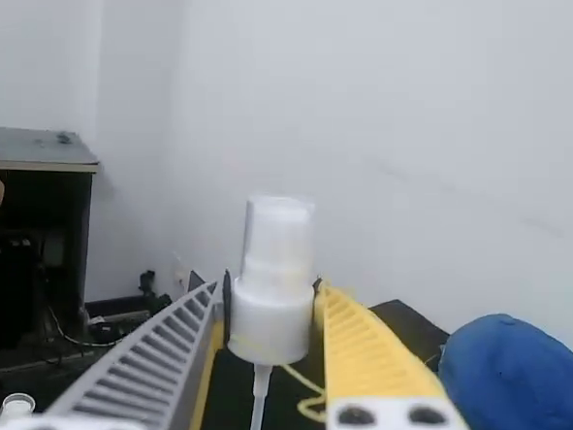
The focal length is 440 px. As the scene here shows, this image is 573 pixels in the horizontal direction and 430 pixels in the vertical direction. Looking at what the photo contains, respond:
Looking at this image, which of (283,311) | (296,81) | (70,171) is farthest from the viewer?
(70,171)

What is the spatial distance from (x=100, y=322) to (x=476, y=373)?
4.850 feet

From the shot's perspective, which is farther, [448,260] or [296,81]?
[296,81]

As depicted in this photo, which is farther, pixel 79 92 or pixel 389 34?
pixel 79 92

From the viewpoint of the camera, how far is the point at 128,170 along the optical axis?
1.626 meters

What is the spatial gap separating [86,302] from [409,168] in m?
1.433

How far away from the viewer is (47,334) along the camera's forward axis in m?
1.624

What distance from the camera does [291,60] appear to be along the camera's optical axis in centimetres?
103.5

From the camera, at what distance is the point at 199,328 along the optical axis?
0.105 metres

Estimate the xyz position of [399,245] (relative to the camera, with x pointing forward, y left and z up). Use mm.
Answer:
(815, -207, -55)

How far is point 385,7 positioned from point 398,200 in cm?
35.9

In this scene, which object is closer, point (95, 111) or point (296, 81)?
point (296, 81)

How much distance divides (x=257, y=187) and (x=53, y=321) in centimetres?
107.5

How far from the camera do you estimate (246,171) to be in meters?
1.213

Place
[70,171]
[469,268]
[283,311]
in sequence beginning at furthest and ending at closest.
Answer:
[70,171] → [469,268] → [283,311]

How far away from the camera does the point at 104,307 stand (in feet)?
5.620

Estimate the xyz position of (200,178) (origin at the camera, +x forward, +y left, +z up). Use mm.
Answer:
(1428, 282, 120)

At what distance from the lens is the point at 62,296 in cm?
175.7

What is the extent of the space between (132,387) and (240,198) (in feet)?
3.838

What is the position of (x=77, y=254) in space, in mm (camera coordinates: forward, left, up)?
(1706, 815, -154)

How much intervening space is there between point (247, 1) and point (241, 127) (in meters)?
0.330

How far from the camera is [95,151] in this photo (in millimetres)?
1589

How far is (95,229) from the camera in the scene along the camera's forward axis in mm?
1656
